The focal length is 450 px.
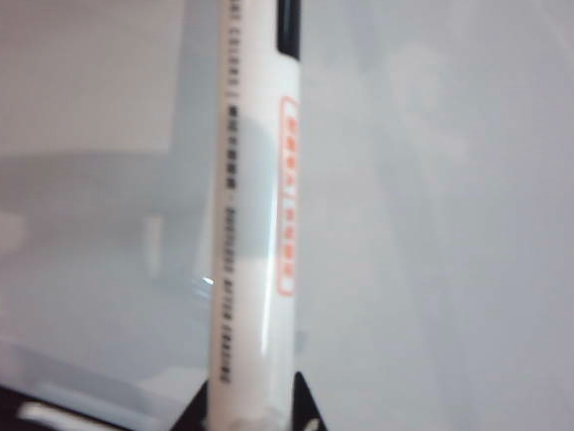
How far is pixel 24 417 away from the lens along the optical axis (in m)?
0.382

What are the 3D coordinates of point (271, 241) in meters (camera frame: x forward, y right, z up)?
(0.082, -0.003, -0.005)

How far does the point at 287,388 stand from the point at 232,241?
0.029 m

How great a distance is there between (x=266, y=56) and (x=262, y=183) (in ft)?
0.076

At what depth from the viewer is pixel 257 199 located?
0.081m

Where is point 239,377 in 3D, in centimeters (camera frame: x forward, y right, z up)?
(7.9, -0.8, -2.8)

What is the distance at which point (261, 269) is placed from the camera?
0.081 m

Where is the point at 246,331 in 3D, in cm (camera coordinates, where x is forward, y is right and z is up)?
(8.0, -0.7, -2.0)

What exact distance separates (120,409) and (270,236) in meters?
0.335

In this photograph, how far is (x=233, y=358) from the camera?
0.080 m

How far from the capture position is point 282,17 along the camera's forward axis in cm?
8.4

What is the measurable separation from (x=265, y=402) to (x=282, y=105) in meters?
0.053

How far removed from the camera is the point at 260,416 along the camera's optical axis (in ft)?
0.258

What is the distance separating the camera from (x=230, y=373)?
0.080m

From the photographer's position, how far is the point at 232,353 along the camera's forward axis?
8.0cm

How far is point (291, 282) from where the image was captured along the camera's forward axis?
0.085 meters
